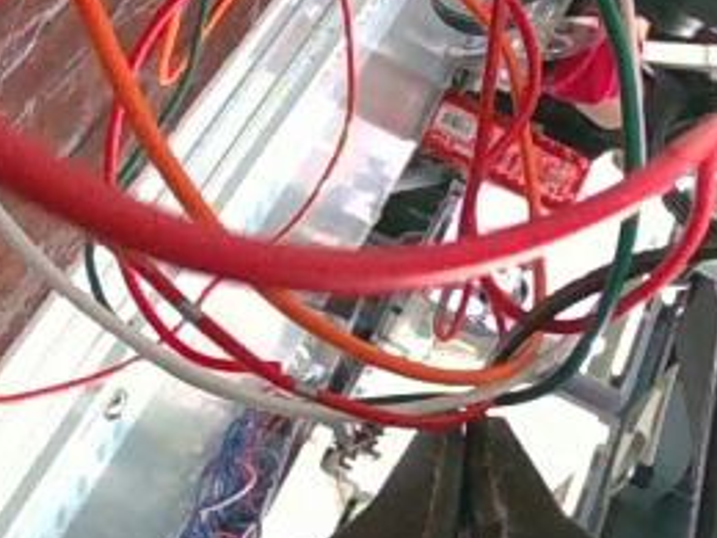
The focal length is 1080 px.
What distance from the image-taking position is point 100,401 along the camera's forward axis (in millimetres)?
306

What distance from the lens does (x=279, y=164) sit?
0.397 m

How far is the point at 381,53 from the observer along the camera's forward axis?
499 mm

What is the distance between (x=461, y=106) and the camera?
892mm

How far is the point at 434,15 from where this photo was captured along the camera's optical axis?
613mm

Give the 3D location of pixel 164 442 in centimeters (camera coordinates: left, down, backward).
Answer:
(7.8, 7.1, -44.7)

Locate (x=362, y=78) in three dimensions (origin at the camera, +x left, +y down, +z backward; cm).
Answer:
(-0.3, -8.4, -48.2)

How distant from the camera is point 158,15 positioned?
0.709 feet

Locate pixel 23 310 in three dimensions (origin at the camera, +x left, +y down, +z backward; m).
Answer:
(0.070, 0.009, -0.236)

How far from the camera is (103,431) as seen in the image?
12.63 inches

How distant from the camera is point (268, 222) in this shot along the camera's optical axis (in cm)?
43.3

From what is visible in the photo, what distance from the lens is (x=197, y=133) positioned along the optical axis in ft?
0.969

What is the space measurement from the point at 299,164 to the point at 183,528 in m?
0.299
